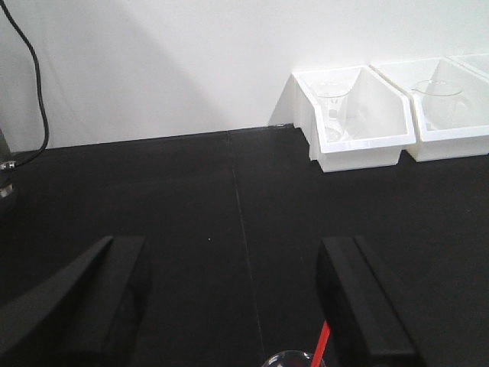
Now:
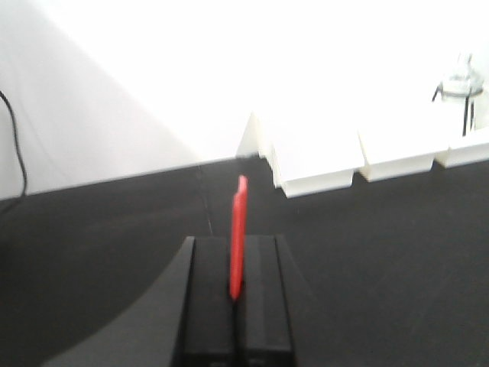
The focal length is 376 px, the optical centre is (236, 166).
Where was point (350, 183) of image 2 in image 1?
[395, 162]
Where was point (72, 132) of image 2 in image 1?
[97, 86]
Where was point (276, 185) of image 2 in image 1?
[311, 157]
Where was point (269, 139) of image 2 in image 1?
[309, 107]
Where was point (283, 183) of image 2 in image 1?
[320, 156]
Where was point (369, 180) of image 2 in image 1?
[417, 159]
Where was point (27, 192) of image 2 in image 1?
[49, 145]
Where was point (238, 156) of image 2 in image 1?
[270, 124]
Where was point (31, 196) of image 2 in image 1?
[53, 149]
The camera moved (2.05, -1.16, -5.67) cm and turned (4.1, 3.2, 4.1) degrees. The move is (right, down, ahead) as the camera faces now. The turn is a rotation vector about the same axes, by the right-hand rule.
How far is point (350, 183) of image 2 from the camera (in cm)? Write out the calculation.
Match in image 1: (395, 162)
Lens distortion: small
Without the rotation = (395, 162) rotated by (-4.1, -3.2, -4.1) degrees = (371, 178)
Parallax in x = 371 - 350 = 21 px
Pixels from centre = 371 - 236 = 135 px
Depth = (focal length * move right - pixels from centre * move ahead) / parallax = (376 * 2.05 - 135 * (-5.67)) / 21 = (770.8 - (-765.45)) / 21 = 1536.25 / 21 = 73.2 cm
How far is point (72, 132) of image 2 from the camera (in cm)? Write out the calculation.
Match in image 1: (97, 86)
Lens distortion: small
Without the rotation = (97, 86) rotated by (-4.1, -3.2, -4.1) degrees = (70, 123)
Parallax in y = 123 - 132 = -9 px, too small to triangulate
Estimated depth ≈ 79.8 cm
